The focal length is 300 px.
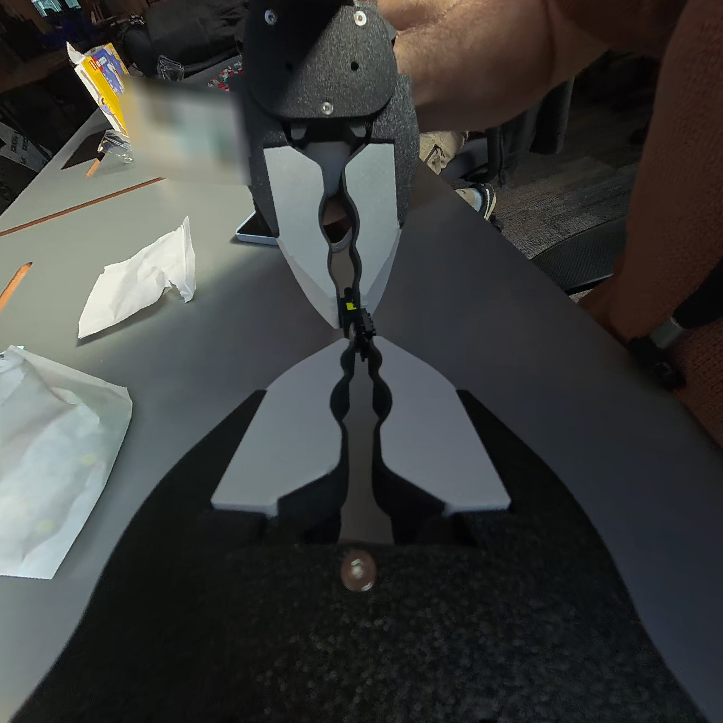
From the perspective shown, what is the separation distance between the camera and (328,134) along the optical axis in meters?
0.158

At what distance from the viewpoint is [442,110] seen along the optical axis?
0.269 m

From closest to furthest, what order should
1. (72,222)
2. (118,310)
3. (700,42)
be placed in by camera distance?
(700,42) < (118,310) < (72,222)

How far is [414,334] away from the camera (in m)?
0.235

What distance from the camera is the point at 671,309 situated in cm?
15.8

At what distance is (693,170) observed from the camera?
0.444 ft

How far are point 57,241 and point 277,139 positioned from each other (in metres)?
0.562

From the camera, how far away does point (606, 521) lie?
14.7 centimetres

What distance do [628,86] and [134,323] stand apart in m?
2.839

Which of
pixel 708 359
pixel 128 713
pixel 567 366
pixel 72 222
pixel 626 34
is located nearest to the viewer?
pixel 128 713

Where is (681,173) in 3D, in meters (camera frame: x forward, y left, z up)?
(0.141, -0.149, 0.088)

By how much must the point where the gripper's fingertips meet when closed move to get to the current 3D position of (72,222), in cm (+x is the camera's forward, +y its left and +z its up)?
(37.2, 49.1, 22.7)

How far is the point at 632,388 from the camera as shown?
0.180 meters

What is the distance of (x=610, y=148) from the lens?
157.1 cm

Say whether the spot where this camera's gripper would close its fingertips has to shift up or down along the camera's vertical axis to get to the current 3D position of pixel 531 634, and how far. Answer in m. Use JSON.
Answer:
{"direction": "down", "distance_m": 0.048}

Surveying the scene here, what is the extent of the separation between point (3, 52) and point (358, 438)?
6.042m

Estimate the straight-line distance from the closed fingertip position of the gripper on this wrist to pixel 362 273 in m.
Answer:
0.040

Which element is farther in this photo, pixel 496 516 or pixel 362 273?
pixel 362 273

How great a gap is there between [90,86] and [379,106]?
2.929ft

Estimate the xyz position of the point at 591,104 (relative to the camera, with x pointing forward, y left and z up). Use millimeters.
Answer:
(1876, -1420, 1590)

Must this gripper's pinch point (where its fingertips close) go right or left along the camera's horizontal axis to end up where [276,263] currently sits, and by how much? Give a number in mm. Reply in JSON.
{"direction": "left", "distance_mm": 92}

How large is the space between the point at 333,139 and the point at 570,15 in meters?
0.245

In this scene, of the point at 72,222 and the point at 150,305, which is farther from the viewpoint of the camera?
the point at 72,222

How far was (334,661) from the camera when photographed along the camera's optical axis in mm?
41

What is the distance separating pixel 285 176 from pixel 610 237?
436mm

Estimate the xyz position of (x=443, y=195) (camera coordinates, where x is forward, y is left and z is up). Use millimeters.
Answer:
(337, -91, 184)

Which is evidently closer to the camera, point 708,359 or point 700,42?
point 700,42
